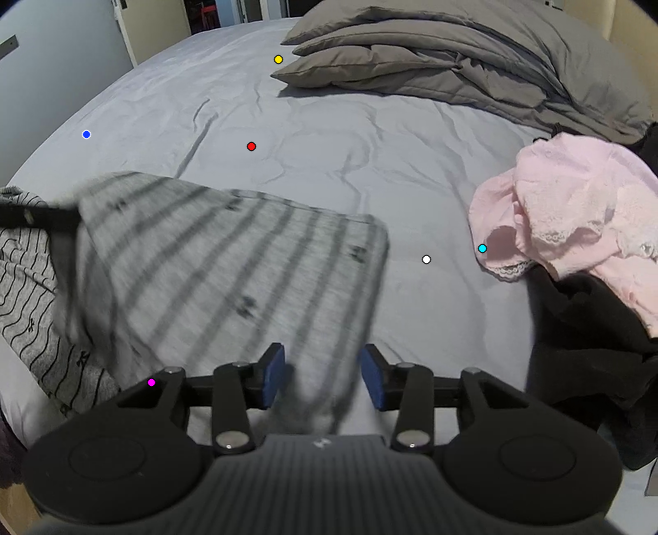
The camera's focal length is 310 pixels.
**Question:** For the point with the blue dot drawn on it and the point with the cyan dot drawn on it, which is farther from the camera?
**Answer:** The point with the blue dot drawn on it

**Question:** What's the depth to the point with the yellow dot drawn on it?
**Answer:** 645 mm

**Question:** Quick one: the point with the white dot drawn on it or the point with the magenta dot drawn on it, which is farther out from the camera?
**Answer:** The point with the white dot drawn on it

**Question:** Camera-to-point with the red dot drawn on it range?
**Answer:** 408 mm

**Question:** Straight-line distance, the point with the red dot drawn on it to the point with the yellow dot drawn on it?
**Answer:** 444 mm

